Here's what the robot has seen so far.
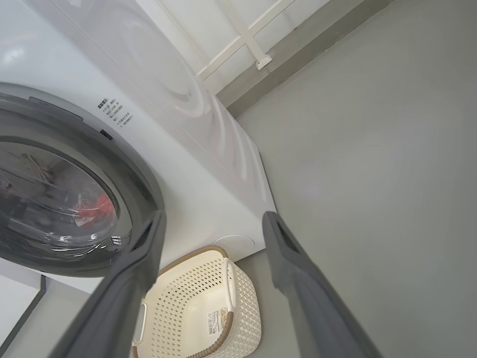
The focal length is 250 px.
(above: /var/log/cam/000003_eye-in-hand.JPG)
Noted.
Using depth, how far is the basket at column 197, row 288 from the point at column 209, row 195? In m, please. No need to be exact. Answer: Approximately 0.34 m
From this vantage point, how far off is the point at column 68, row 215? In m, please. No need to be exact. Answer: Approximately 0.59 m
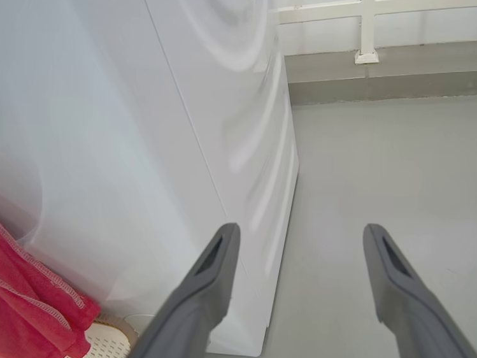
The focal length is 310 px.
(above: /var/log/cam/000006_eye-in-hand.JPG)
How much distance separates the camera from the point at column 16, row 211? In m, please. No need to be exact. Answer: Approximately 0.32 m
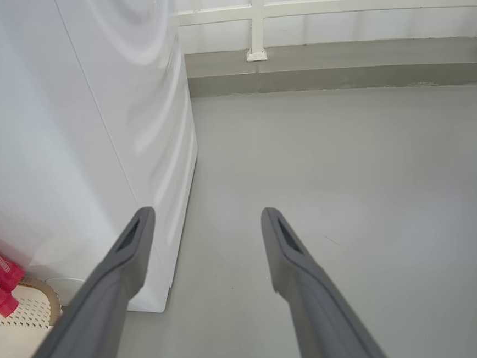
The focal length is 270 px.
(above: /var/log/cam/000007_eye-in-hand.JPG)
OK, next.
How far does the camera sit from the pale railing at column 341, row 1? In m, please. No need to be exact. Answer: Approximately 0.99 m
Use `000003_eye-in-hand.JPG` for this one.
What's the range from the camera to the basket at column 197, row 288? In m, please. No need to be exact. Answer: Approximately 0.67 m
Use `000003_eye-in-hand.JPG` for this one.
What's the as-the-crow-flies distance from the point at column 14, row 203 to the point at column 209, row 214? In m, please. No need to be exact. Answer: Approximately 0.46 m
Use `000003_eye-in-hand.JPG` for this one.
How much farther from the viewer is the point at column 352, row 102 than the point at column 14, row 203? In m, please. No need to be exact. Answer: Approximately 0.33 m
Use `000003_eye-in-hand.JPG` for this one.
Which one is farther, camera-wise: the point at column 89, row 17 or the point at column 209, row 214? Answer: The point at column 209, row 214
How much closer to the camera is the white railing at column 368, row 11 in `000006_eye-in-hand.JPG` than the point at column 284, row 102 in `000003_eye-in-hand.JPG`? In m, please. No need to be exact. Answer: 0.15 m
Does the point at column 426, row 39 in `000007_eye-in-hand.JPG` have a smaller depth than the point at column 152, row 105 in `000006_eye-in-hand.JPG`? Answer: No
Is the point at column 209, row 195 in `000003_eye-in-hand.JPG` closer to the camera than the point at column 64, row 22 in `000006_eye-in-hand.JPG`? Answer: No
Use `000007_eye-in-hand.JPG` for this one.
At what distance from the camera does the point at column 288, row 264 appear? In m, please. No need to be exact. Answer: Approximately 0.08 m
